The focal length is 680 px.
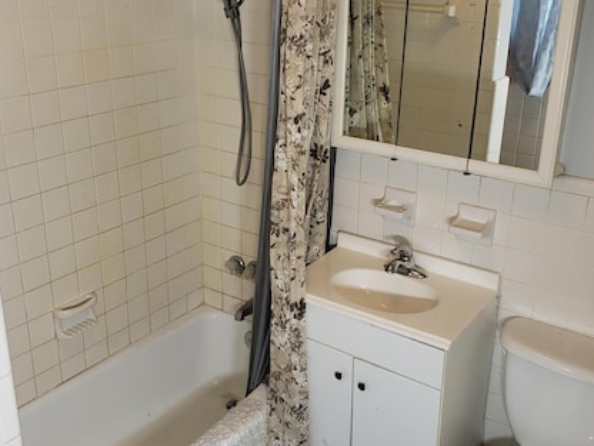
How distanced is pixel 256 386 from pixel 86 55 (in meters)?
1.26

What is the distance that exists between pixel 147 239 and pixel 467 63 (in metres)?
1.35

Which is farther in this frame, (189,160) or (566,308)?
(189,160)

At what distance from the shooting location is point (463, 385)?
2.08 metres

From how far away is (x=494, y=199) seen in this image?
2.08 m

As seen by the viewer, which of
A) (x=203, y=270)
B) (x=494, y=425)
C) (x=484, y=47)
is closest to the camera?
(x=484, y=47)

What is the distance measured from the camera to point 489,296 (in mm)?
2128

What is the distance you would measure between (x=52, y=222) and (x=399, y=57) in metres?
1.24

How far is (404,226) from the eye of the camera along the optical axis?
2292 mm

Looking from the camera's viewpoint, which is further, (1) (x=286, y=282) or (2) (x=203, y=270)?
(2) (x=203, y=270)

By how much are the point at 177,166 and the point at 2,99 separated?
0.77 m

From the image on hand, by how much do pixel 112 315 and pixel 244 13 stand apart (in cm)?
120

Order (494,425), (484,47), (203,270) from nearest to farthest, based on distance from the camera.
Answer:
(484,47), (494,425), (203,270)

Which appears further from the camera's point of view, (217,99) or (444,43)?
(217,99)

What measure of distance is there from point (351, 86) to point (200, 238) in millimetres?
1022

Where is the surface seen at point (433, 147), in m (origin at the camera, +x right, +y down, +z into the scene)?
(0.42, -0.23, 2.07)

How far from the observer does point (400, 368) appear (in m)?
2.00

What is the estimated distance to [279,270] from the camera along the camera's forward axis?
2124 millimetres

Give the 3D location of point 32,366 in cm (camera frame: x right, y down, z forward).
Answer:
(-88, 47, 230)

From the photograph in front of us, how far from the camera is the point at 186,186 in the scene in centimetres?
271

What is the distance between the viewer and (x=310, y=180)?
2218 millimetres

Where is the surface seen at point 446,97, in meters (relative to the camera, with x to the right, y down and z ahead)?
(0.45, -0.38, 2.04)

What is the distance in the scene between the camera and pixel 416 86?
6.88 ft
